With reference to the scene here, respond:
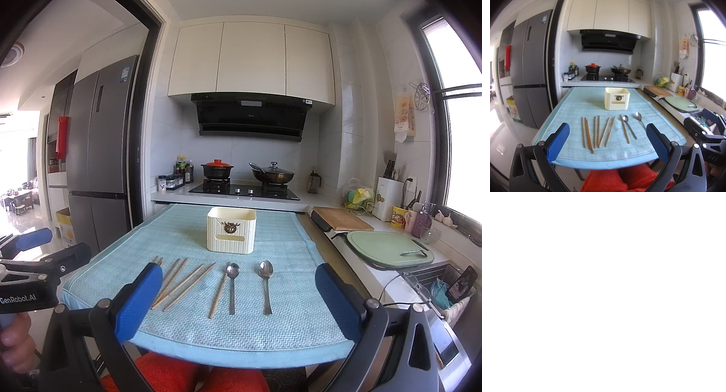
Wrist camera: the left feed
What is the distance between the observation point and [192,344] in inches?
10.69

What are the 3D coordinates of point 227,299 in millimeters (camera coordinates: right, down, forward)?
(-24, 215, 402)

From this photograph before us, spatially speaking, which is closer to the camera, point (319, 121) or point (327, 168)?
point (327, 168)

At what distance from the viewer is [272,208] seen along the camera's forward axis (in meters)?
1.11

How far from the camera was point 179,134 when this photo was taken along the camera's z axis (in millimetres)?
1526

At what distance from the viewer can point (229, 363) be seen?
0.800 ft

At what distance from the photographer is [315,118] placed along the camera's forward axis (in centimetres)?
145.1

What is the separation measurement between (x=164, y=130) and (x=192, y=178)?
52.9 cm

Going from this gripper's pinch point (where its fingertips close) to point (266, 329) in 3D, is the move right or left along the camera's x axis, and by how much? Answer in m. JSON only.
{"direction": "right", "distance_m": 0.056}

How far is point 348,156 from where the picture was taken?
3.474ft

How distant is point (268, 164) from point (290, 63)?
90.1cm

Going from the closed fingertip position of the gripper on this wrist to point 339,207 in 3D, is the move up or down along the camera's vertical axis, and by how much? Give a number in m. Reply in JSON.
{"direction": "up", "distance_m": 0.043}

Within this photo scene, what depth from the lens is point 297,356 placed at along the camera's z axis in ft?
0.81

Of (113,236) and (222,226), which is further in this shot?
(113,236)

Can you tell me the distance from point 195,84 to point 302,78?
0.79 metres

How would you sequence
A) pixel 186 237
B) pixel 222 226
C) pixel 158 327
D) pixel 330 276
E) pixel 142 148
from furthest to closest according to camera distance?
pixel 142 148
pixel 186 237
pixel 222 226
pixel 158 327
pixel 330 276

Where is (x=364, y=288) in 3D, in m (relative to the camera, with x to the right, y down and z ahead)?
(0.368, 0.235, 0.411)

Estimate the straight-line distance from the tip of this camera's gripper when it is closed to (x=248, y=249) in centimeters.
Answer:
49.7

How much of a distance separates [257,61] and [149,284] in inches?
57.88

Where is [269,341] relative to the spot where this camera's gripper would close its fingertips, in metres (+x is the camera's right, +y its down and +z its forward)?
(0.060, 0.217, 0.155)

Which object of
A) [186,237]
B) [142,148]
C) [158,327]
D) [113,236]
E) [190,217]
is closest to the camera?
[158,327]

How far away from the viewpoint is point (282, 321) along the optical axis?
33.6 centimetres

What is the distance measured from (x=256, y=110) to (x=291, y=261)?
118.7 centimetres

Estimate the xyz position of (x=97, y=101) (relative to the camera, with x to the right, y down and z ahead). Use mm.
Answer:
(-1094, -834, 945)

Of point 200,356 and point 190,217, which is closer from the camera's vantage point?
point 200,356

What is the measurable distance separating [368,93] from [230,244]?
1.31 meters

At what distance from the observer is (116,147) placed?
3.368ft
